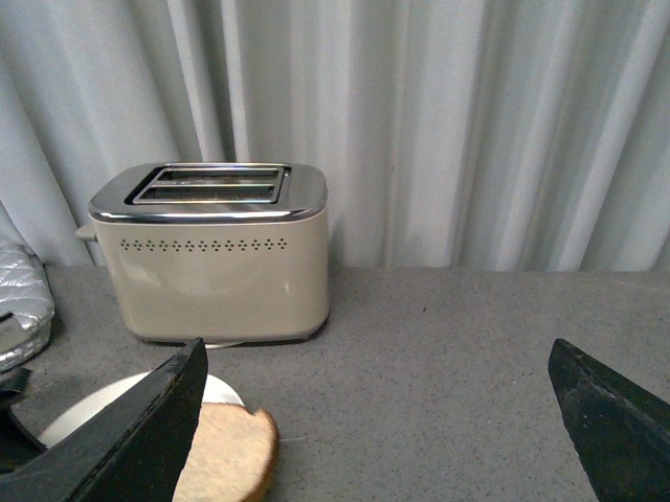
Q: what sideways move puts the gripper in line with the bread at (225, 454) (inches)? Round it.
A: Left 4in.
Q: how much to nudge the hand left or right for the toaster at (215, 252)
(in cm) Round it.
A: Left 13cm.
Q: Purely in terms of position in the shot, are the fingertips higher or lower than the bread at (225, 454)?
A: Higher.
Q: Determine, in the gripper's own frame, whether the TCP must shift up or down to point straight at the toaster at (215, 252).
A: Down.
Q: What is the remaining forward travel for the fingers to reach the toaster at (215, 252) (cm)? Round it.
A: 30cm.
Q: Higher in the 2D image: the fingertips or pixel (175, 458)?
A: The fingertips.
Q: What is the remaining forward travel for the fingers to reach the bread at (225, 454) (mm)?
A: 134mm.
